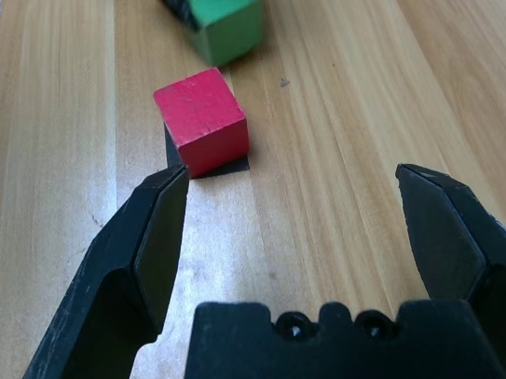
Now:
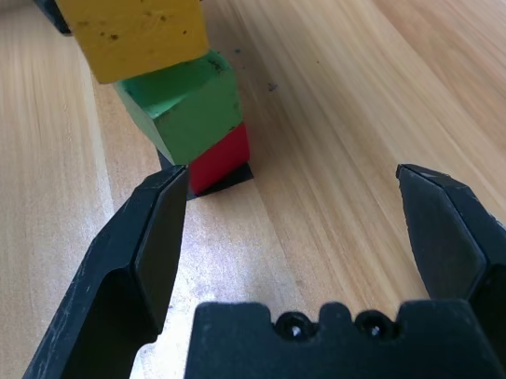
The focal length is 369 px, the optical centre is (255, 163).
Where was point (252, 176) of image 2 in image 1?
[248, 167]
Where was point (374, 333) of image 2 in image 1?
on the gripper
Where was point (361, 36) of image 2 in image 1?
[381, 45]
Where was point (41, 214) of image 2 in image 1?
[50, 169]
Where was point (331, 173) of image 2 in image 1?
[322, 178]
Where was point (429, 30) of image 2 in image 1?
[451, 50]
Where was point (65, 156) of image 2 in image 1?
[79, 118]
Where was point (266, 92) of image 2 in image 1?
[278, 87]
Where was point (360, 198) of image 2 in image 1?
[344, 207]
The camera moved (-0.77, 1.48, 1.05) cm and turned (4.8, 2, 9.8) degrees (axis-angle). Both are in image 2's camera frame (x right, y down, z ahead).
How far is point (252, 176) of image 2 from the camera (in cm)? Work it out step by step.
In image 1: (248, 167)
Lens distortion: small
Without the rotation = (248, 167) rotated by (-4.8, -2, -9.8) degrees = (239, 200)
Disparity in y = 200 - 176 = 24 px
Pixels from centre = 200 - 163 = 37 px
Depth = (focal length * move down - pixels from centre * move ahead) / disparity = (369 * 1.48 - 37 * 1.05) / 24 = (546.12 - 38.85) / 24 = 507.27 / 24 = 21.1 cm
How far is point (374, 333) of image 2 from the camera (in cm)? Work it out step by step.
In image 1: it moves with the camera, so can't triangulate
Estimated depth ≈ 6.1 cm
